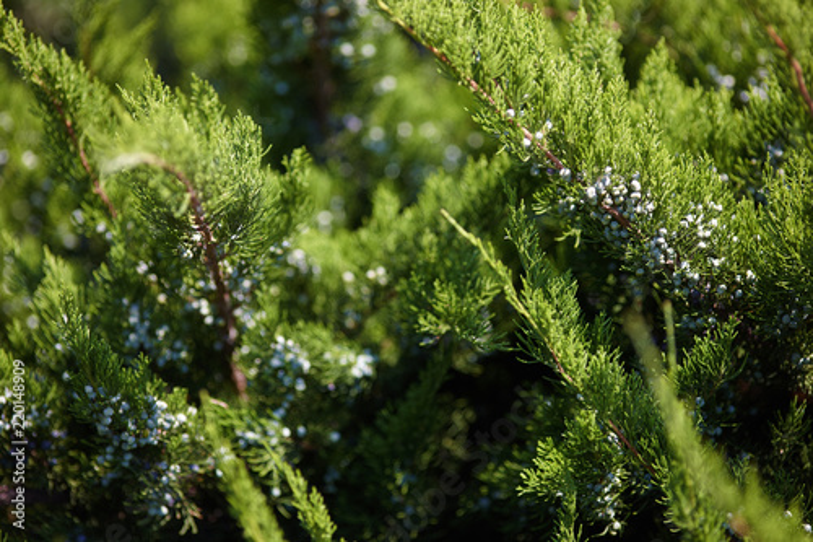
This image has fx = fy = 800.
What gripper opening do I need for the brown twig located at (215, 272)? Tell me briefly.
About 0.6cm.
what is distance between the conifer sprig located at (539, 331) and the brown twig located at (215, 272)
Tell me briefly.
Estimated: 18.6cm.
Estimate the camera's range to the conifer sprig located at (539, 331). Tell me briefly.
I'd say 40.4cm.
